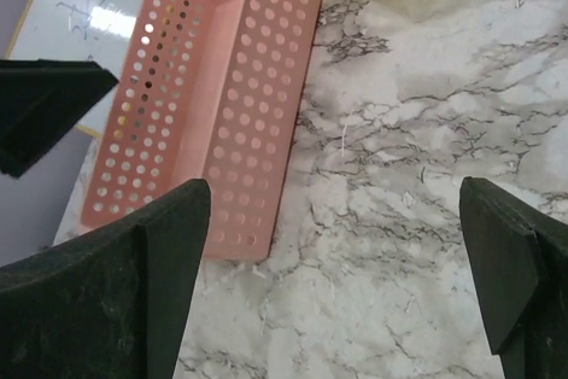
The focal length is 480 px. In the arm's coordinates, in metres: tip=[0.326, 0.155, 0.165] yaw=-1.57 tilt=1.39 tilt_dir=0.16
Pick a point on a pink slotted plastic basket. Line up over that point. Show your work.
Pink slotted plastic basket: at (226, 108)
Spot straight below the gripper: (524, 251)
Offset right in the image ≈ -0.178 m
Offset up in the image ≈ 0.119 m
Image right, in the arm's axes = (cos(yaw), sin(yaw)) = (cos(-1.57), sin(-1.57)) = (0.001, -1.000)
Image up, in the arm's axes = (-sin(yaw), cos(yaw)) = (1.000, 0.001)
Move = offset right · image right + offset up · image up = -0.178 · (0.001, -1.000) + 0.119 · (1.000, 0.001) = (0.119, 0.178) m
Goal = tip + move = (0.326, 0.155) + (0.119, 0.178) = (0.445, 0.333) m
Distance to move = √(0.119² + 0.178²) = 0.214 m
Lined up before moving (within 0.02 m)? 0.214 ≥ 0.02, so no
